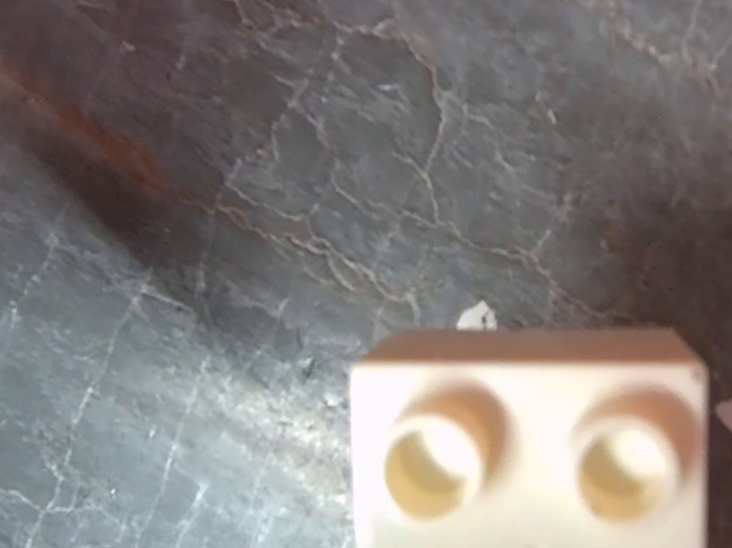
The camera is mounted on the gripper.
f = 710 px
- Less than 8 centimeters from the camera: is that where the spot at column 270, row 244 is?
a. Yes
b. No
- b.
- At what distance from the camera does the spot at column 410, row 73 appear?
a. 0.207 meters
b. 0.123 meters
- b.
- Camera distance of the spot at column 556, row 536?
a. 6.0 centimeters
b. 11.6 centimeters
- a.
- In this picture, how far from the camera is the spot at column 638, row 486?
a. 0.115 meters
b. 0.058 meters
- b.
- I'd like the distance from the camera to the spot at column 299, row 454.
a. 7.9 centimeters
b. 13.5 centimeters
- b.
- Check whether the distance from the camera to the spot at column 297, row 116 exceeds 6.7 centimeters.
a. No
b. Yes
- b.
